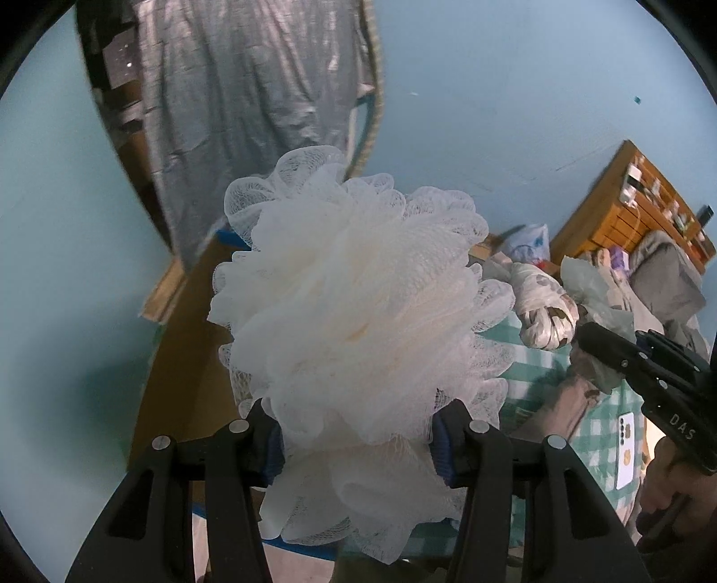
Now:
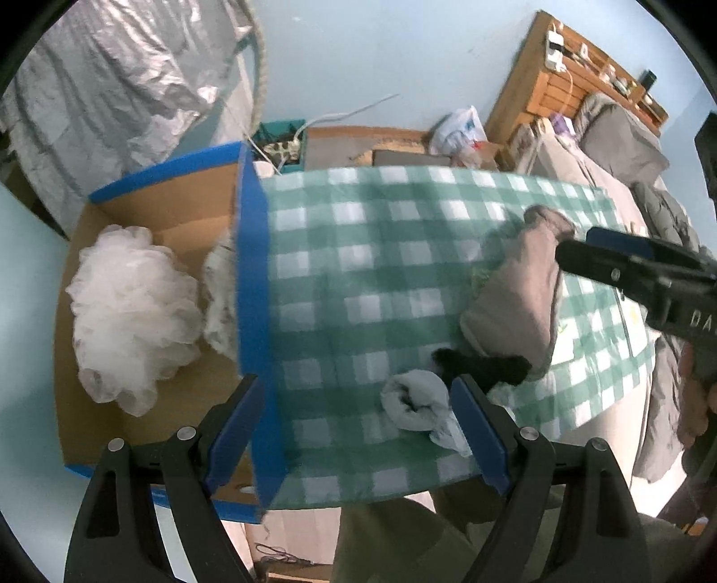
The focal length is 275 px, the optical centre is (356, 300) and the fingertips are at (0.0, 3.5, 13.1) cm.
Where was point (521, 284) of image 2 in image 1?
[548, 426]
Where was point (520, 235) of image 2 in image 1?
[559, 387]
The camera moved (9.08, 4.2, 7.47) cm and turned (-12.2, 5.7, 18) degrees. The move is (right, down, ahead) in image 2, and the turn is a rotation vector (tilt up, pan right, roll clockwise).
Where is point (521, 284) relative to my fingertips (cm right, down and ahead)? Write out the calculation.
Same point in image 1: (548, 426)
Lens distortion: too large to triangulate
Depth: about 24.3 cm
Right of the camera: about 16.8 cm
Down from the camera: about -1.7 cm
Offset = (right, down, depth) - fingertips = (16.8, -1.7, 24.3) - (0.0, 3.5, 13.1) = (16.8, -5.2, 11.2) cm
Is that point where the fingertips would close? no
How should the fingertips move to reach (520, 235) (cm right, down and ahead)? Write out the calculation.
Same point in image 1: (559, 387)
Lens distortion: too large to triangulate
Depth: about 26.4 cm
Right of the camera: about 18.6 cm
Down from the camera: about -7.4 cm
Offset = (right, down, depth) - fingertips = (18.6, -7.4, 26.4) - (0.0, 3.5, 13.1) = (18.6, -10.9, 13.3) cm
Is that point where the fingertips would close? no
